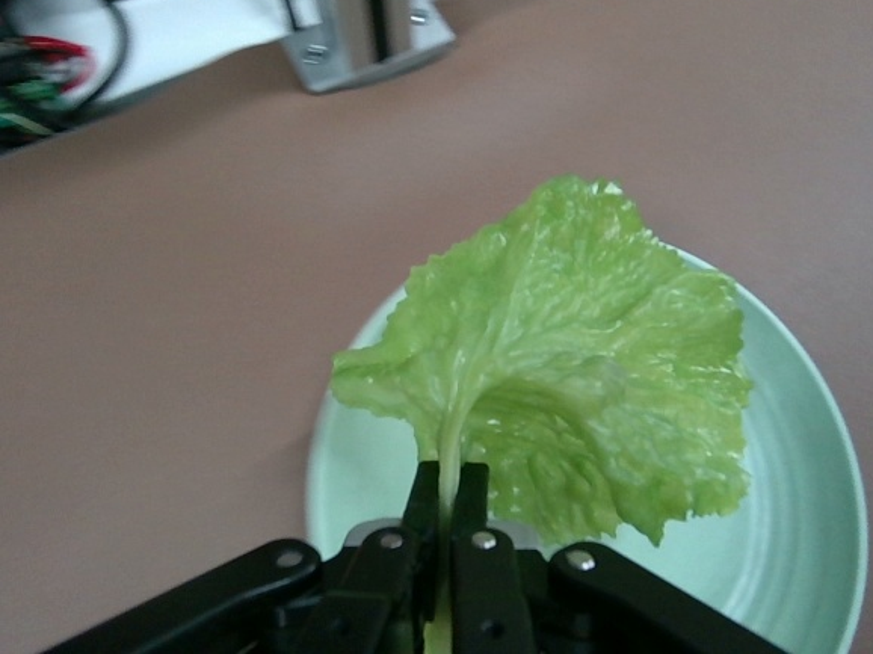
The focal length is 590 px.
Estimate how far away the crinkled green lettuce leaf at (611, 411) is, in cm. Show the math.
Actual span ≈ 10.3 cm
Edge pixels: (438, 256), (724, 512)
Apparent span = √((724 - 438)² + (512 - 256)²) = 384 px
Distance from the camera = focal length · actual span / apparent span = 590 · 10.3 / 384 = 15.8 cm
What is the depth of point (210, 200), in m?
0.268
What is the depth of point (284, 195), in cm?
27.1
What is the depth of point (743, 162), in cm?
29.6
